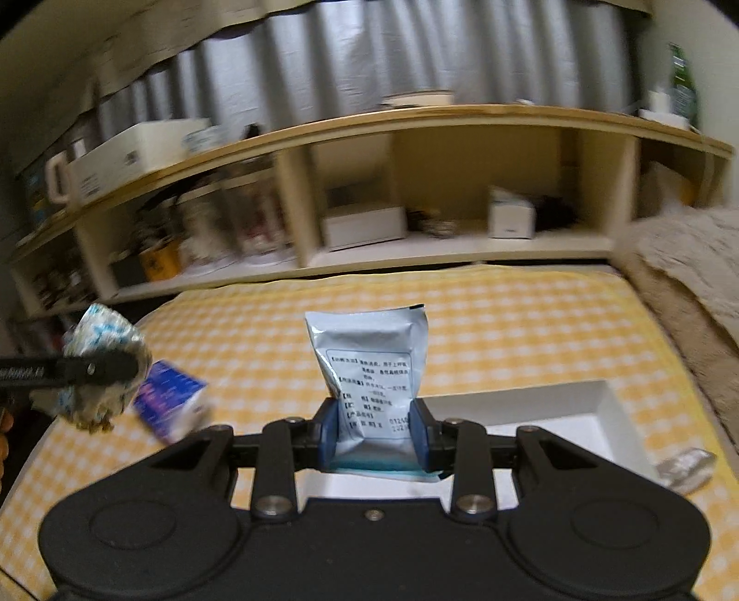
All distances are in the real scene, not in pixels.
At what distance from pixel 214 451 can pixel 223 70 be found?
1060 millimetres

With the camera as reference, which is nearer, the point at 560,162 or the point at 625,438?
the point at 625,438

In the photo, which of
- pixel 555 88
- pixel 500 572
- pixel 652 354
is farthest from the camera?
pixel 555 88

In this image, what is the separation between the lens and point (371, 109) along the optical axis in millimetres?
769

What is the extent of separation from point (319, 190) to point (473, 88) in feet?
1.573

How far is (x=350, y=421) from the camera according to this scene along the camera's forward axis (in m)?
0.134

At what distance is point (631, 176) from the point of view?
19.47 inches

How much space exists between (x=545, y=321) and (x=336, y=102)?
729 millimetres

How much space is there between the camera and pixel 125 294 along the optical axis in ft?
2.626

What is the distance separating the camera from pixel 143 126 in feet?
1.685

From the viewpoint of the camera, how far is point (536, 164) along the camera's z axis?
73.4 cm

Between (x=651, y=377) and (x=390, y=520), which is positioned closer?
(x=390, y=520)

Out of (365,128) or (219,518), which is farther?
(365,128)

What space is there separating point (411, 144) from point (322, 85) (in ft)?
0.985

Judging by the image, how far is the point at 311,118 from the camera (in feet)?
2.630

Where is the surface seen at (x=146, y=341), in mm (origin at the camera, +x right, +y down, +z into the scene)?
(-456, 43, 574)

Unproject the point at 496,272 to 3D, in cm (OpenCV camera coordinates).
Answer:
(22.0, -8.6, 59.8)

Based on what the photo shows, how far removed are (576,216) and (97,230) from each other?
134.2 centimetres

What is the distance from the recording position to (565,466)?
0.253 ft

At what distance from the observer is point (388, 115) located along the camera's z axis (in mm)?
513

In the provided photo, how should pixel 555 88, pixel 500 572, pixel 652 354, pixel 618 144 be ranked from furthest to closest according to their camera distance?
pixel 555 88, pixel 618 144, pixel 652 354, pixel 500 572

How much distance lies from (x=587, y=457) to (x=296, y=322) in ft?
1.743

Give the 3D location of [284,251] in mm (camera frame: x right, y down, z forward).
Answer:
(-205, -153, 741)
